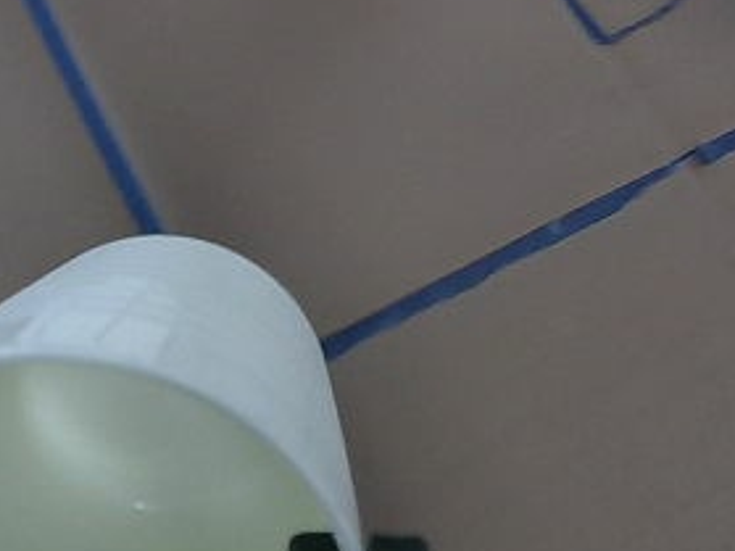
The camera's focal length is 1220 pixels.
1. From the camera, how far is the spot at pixel (549, 536)? (Unit: cm)
51.6
2. which one is more distant the spot at pixel (222, 446) or the spot at pixel (675, 243)
spot at pixel (675, 243)
3. Estimate the distance that separates the spot at pixel (549, 536) and the spot at pixel (222, 446). (Unit: cm)
32.4
4. Compute the depth of the spot at pixel (417, 378) in camera coordinates. (Unit: cm)
53.1
5. depth from camera for the spot at pixel (451, 344)
(Unit: cm)
54.0
6. Need depth of the spot at pixel (3, 1) from the camera. (Unit: cm)
56.1
